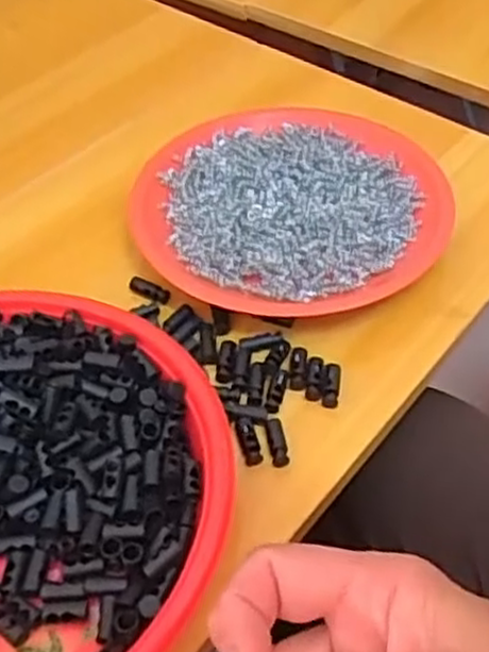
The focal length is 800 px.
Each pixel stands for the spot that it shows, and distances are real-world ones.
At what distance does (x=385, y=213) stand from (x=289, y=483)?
19.2 centimetres

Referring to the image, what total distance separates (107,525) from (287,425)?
4.14 inches

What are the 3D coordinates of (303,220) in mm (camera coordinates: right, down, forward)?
(37, -65, 491)

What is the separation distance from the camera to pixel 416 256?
1.555 feet

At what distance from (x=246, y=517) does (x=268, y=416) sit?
0.06 m

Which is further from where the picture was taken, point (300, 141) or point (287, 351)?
point (300, 141)

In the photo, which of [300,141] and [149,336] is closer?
[149,336]

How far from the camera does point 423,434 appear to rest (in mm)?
460

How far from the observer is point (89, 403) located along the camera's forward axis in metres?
0.40

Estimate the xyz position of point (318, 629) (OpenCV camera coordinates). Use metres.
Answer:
(0.023, 0.094, 0.250)

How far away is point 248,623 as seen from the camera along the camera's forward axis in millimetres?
234

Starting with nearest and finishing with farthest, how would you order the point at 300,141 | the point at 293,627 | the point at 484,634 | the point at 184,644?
the point at 484,634, the point at 293,627, the point at 184,644, the point at 300,141

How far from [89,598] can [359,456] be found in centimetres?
14.2

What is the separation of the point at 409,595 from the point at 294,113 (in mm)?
396

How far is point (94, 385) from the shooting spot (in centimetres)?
41.0

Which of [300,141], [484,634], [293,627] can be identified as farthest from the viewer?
[300,141]

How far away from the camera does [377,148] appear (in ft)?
1.76

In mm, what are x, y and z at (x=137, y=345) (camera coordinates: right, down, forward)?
(-54, 10, 421)

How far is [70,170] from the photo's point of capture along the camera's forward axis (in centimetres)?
57.8

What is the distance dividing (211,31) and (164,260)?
0.30 metres

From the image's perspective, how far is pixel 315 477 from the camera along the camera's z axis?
0.40 metres

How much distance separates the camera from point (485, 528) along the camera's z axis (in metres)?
0.43

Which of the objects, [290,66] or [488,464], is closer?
[488,464]
